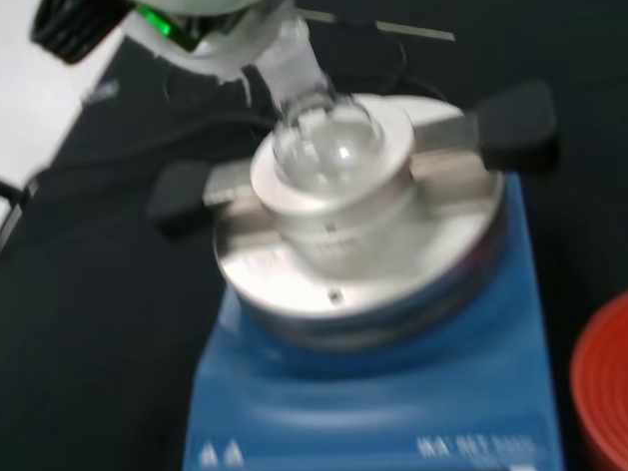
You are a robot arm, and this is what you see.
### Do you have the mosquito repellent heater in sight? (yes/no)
no

